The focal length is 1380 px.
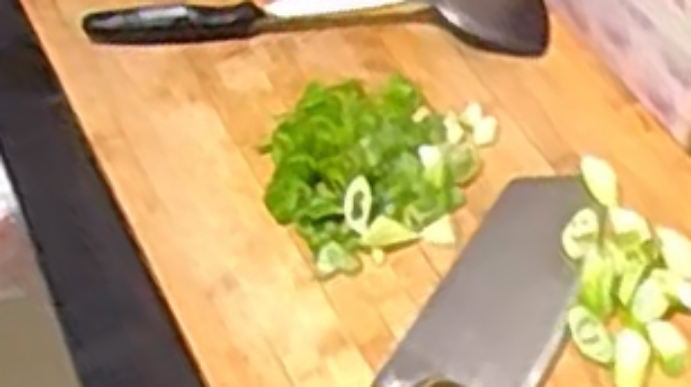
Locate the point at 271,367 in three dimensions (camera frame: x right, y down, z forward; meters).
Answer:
(-0.040, 0.095, 0.757)

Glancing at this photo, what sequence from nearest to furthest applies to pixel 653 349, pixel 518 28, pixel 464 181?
pixel 653 349
pixel 464 181
pixel 518 28

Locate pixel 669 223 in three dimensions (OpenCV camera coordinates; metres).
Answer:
(0.194, 0.018, 0.814)

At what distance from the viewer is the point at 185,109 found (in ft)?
2.936

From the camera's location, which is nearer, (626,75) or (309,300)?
(309,300)

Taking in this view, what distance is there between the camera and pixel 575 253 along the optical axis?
0.782 metres

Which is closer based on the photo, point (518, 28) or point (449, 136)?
point (449, 136)

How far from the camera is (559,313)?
76.1 centimetres

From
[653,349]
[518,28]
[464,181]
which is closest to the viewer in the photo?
[653,349]

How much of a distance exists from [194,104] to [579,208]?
0.853ft

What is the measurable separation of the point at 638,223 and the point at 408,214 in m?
0.135

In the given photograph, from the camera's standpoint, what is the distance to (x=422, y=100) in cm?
86.9

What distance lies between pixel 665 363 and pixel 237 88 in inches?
13.22

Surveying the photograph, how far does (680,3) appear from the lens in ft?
2.633

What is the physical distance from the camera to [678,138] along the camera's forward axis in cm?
85.8

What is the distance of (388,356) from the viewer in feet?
2.469

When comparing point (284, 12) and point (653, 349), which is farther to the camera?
point (284, 12)

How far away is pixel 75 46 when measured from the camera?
0.938 meters

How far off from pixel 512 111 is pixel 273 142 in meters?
0.157

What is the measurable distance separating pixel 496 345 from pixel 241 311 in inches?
5.69

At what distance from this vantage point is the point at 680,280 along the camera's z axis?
30.58 inches

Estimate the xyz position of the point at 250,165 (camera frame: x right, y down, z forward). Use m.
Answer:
(-0.058, -0.017, 0.849)

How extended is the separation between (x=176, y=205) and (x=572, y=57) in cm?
28.8
